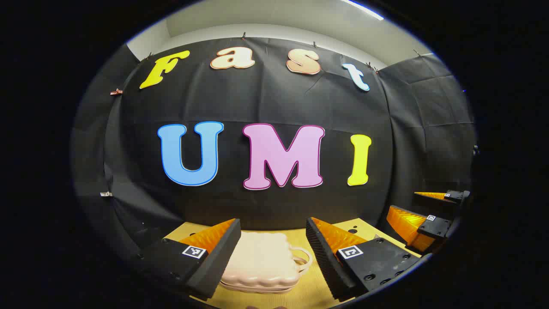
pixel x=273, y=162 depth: 57.5 cm
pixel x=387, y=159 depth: 65.3 cm
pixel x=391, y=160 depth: 65.5 cm
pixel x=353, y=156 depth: 62.0 cm
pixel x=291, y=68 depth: 57.8 cm
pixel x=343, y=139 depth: 60.7 cm
